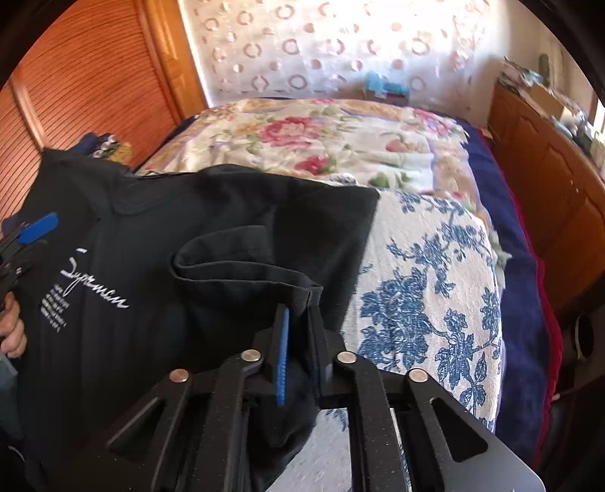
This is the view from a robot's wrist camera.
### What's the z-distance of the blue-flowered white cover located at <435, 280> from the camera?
Approximately 14 cm.

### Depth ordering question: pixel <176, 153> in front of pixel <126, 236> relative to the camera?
No.

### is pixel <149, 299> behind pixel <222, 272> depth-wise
Yes.

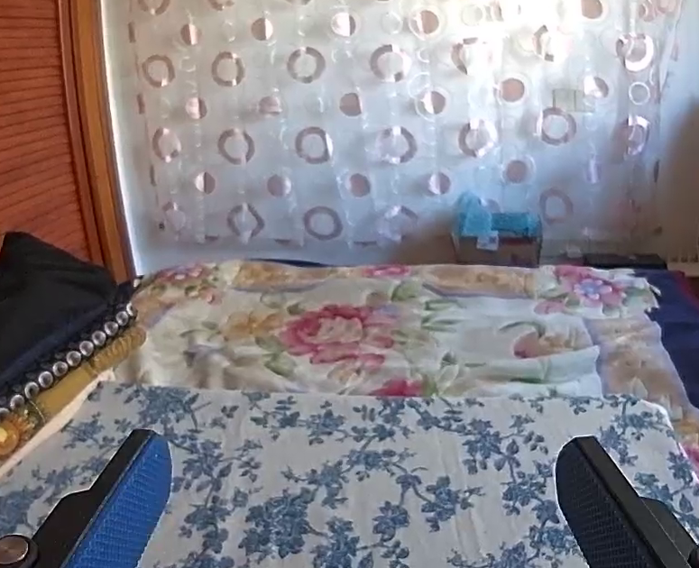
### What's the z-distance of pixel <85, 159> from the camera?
Approximately 130 cm.

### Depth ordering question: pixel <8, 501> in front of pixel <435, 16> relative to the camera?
Yes.

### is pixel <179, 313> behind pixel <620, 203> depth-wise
No.

